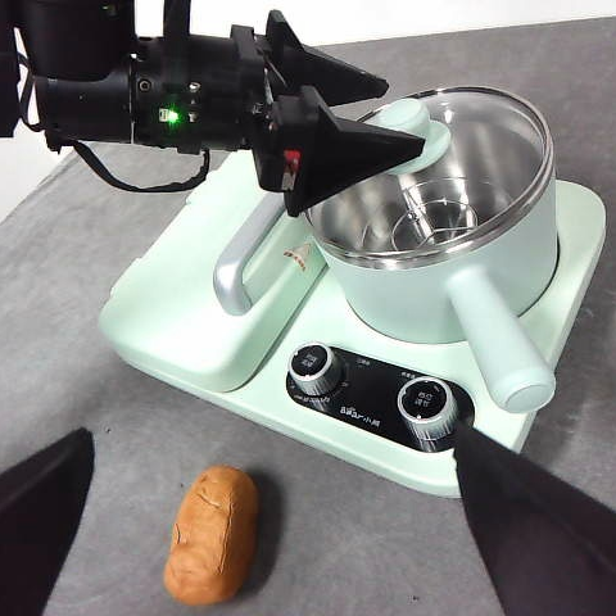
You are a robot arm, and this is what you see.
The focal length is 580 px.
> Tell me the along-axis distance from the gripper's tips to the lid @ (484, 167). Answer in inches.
~11.4 in.
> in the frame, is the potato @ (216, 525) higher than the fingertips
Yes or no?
No.
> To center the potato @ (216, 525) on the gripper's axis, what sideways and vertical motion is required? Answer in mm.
Left by 38 mm, down by 199 mm.
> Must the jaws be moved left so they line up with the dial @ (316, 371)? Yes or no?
No.
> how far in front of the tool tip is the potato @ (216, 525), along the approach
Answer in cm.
~19.8 cm.
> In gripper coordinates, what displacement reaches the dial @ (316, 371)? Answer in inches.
Right by 1.1 in, down by 4.3 in, forward by 9.6 in.
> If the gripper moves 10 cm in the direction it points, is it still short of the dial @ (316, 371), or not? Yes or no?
Yes.
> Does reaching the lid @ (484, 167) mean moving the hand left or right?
Right.
